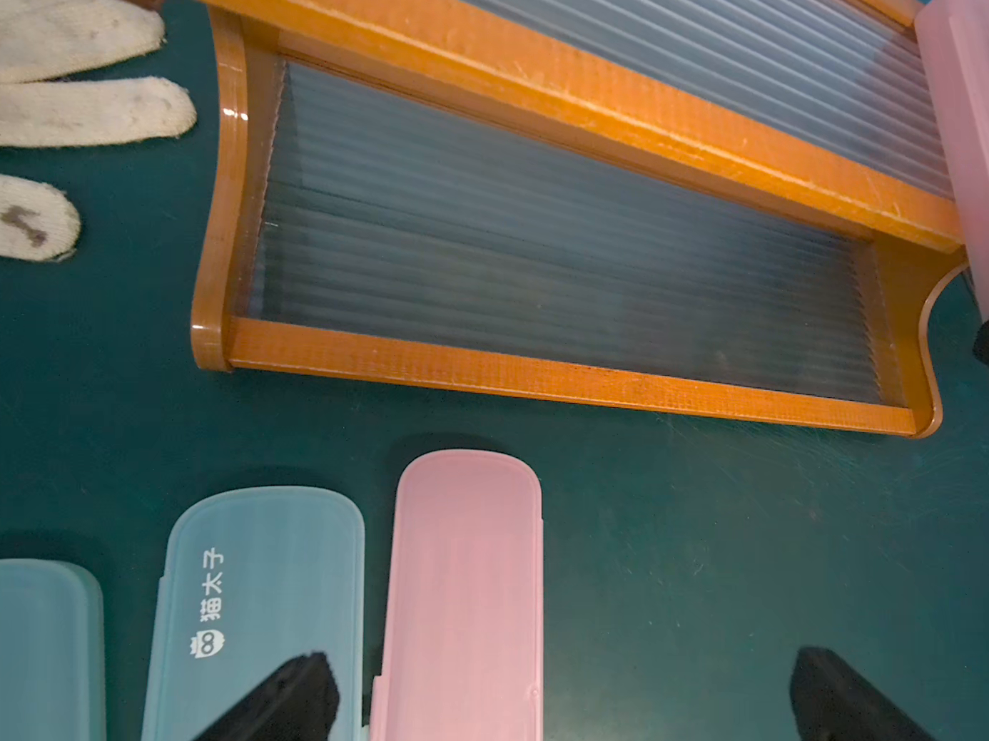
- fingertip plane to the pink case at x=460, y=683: 74 millimetres
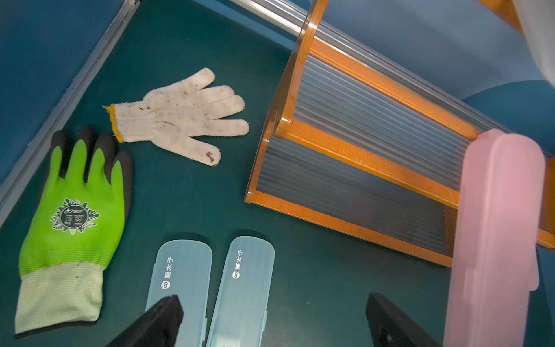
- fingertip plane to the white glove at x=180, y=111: 282 millimetres
